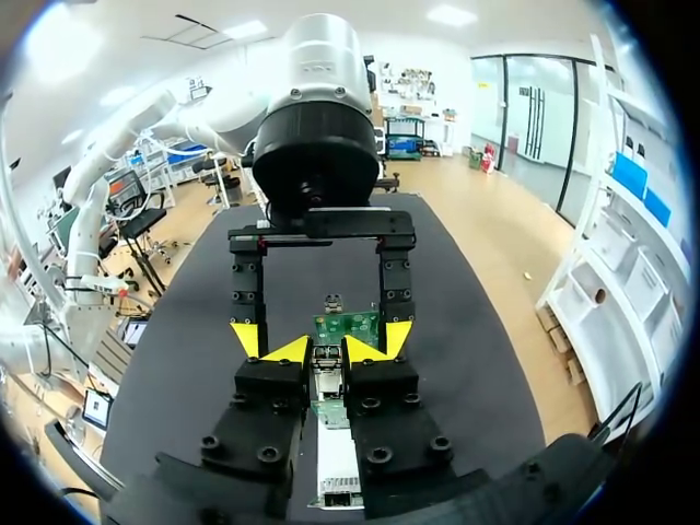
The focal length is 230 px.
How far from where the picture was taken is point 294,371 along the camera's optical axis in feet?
0.257

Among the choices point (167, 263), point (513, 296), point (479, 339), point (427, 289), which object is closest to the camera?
point (479, 339)

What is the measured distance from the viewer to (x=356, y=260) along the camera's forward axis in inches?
18.48

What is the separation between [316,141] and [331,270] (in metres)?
0.369

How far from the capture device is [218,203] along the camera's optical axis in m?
2.673

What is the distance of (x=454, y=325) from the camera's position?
322 mm

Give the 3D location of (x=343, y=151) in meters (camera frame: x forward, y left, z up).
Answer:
(0.097, -0.004, 0.047)

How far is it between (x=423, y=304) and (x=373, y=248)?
0.578 ft

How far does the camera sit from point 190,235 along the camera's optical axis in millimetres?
2129

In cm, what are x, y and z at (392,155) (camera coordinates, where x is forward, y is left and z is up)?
(345.4, -91.8, 162.3)

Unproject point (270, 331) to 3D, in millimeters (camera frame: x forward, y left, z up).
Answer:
(346, 104, -123)

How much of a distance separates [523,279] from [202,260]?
187.0 centimetres

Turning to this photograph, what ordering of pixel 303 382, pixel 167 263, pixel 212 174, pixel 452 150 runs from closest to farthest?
pixel 303 382 < pixel 167 263 < pixel 212 174 < pixel 452 150

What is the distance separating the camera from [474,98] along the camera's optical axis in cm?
309.0

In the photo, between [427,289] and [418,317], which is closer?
[418,317]

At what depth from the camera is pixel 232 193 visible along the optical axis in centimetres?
226.0

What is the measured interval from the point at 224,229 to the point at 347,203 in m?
0.575

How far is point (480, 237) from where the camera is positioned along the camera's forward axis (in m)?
1.694

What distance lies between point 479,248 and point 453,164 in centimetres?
239.4

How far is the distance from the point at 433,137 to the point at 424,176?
1.553 metres

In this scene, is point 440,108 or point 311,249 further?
point 440,108

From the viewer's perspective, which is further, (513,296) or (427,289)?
(513,296)

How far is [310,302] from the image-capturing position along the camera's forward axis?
0.392 metres
